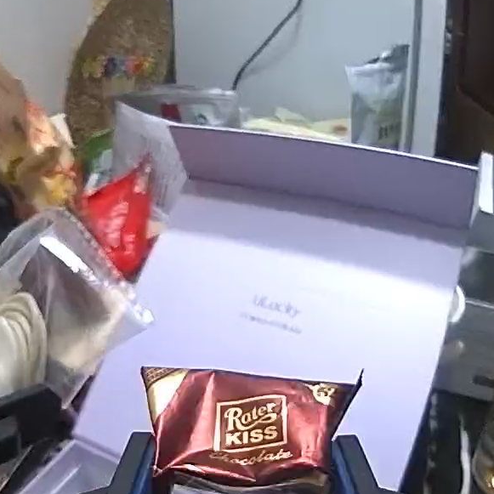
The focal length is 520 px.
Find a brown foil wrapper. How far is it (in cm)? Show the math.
Location: (229, 433)
Opposite edges: (156, 444), (330, 444)
Size in the image = 330 - 156 = 174 px
True size ≈ 3.8 cm
Depth = focal length × true size / size in the image = 520 × 3.8 / 174 = 11.4 cm
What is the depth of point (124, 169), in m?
0.557
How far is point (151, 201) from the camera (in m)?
0.488
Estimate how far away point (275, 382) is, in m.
0.122
